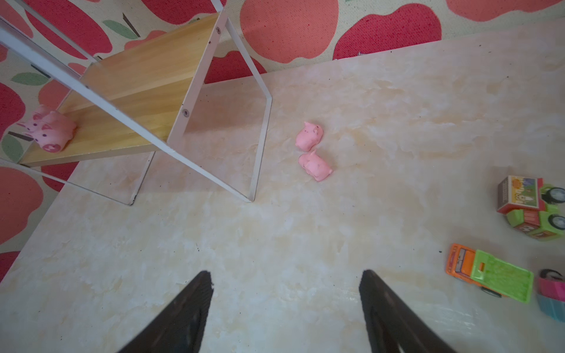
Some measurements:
For a two-finger grasp, how wide is the pink pig at pixel (309, 137)? I need it in cm.
=> 3.3cm
Depth of the pink pig at pixel (309, 137) from the viewer? I need it in cm.
=> 30.1cm
